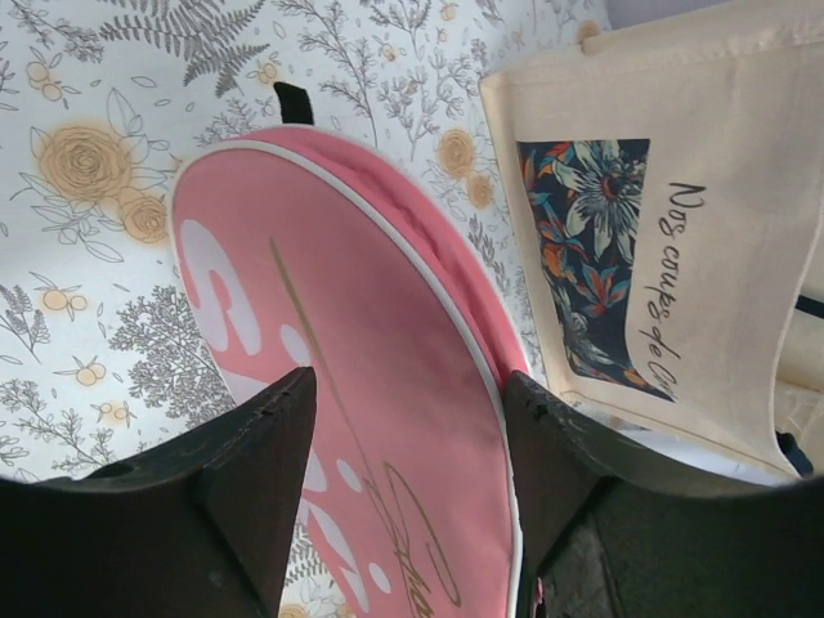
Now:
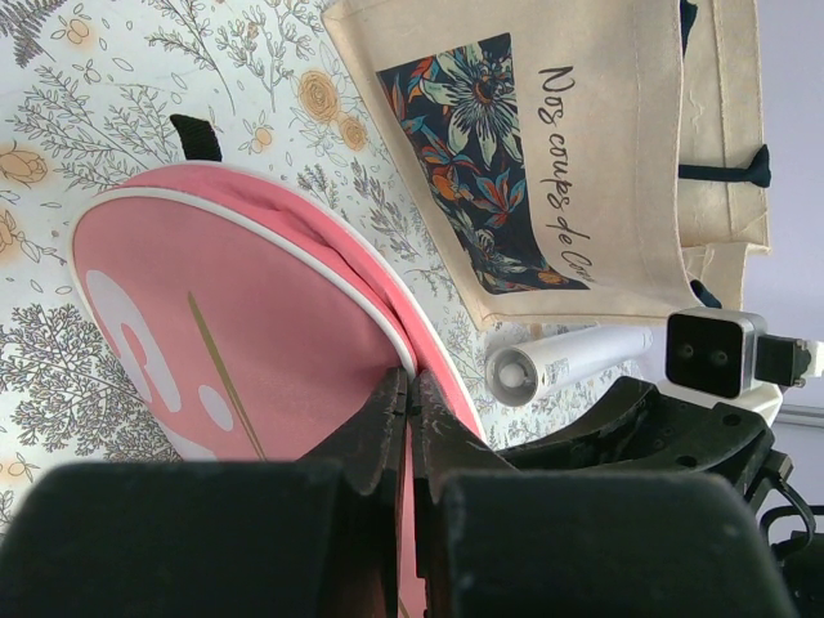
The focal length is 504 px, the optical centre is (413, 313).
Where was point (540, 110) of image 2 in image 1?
[661, 219]
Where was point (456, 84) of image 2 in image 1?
[586, 173]
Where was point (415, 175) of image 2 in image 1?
[529, 242]
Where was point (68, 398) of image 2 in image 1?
[173, 368]
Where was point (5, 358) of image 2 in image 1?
[138, 324]
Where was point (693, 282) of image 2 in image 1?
[783, 435]
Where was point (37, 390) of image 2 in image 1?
[153, 355]
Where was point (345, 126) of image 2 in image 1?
[474, 184]
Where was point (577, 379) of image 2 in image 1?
hidden
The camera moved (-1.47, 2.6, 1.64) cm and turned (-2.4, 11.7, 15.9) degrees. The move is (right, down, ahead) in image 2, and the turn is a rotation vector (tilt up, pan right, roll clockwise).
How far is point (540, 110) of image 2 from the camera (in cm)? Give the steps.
In image 1: (661, 219)
Lens distortion: small
With the camera's turn undone = (661, 219) rotated by (2.4, -11.7, -15.9) degrees = (511, 157)
Disparity in y = 157 - 110 = 47 px
Pixels from centre = 157 - 313 = -156 px
Depth = (focal length × move down - pixels from centre × move ahead) / disparity = (504 × 2.6 - (-156) × 1.64) / 47 = (1310.4 - (-255.84)) / 47 = 1566.24 / 47 = 33.3 cm
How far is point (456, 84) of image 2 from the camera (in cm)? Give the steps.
In image 1: (586, 173)
Lens distortion: small
With the camera's turn undone = (586, 173) rotated by (2.4, -11.7, -15.9) degrees = (434, 129)
Disparity in y = 129 - 84 = 45 px
Pixels from centre = 129 - 313 = -184 px
Depth = (focal length × move down - pixels from centre × move ahead) / disparity = (504 × 2.6 - (-184) × 1.64) / 45 = (1310.4 - (-301.76)) / 45 = 1612.16 / 45 = 35.8 cm
